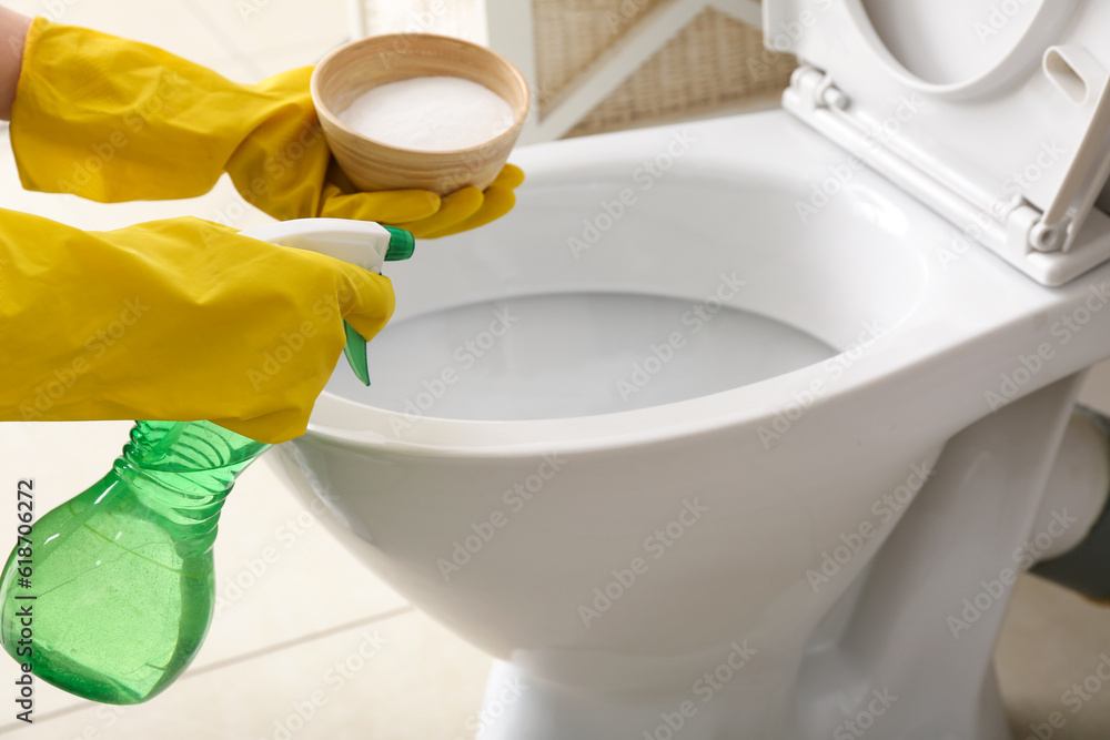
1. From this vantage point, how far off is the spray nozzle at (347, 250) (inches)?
30.8 inches
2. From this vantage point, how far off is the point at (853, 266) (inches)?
39.4 inches
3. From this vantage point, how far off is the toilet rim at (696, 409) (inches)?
32.2 inches
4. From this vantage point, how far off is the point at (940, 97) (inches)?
37.8 inches
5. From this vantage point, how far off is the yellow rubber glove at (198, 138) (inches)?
35.0 inches
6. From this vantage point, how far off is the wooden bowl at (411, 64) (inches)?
36.5 inches
